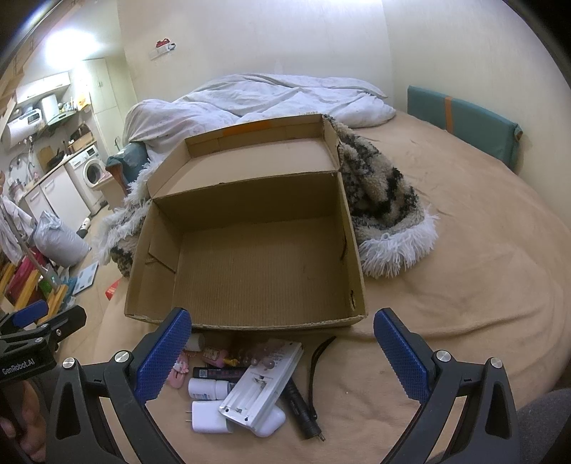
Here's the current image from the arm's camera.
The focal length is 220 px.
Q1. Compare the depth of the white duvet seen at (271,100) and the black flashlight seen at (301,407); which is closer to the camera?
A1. the black flashlight

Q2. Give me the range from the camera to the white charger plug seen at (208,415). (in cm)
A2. 18.0 cm

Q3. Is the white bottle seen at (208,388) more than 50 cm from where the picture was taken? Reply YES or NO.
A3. NO

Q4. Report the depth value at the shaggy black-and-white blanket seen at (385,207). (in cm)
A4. 33.9 cm

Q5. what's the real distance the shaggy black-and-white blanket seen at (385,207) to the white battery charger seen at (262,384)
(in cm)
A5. 32.0 cm

